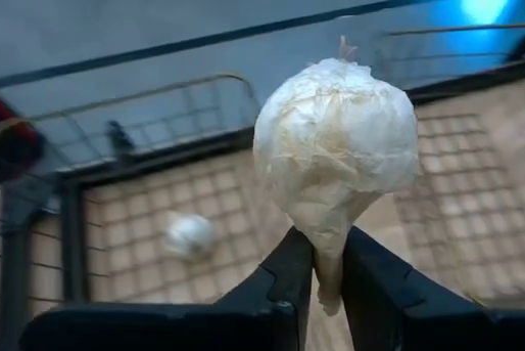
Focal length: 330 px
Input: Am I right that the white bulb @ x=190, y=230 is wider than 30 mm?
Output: Yes.
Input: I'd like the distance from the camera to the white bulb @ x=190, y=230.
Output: Approx. 35.7 cm.
